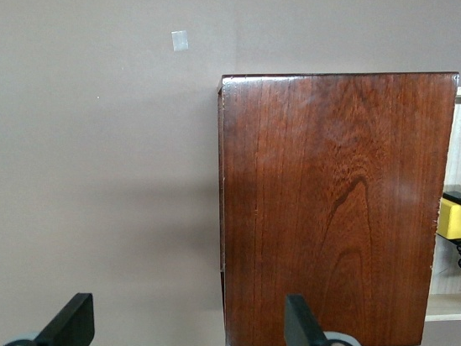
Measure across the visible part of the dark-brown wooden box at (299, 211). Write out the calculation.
Real size ≈ 25.6 cm
Endpoints: (220, 213), (438, 210)
Size in the image = √((438 − 220)² + (213 − 210)²) = 218 px
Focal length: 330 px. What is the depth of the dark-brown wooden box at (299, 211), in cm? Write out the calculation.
Distance from the camera = focal length × real size ÷ size in the image = 330 × 25.6 ÷ 218 = 38.8 cm
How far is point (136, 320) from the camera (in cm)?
64.1
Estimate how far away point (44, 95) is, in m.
0.548
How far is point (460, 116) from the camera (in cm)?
44.9
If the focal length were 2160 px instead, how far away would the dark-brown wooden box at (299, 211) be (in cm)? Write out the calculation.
Distance from the camera = focal length × real size ÷ size in the image = 2160 × 25.6 ÷ 218 = 253.7 cm
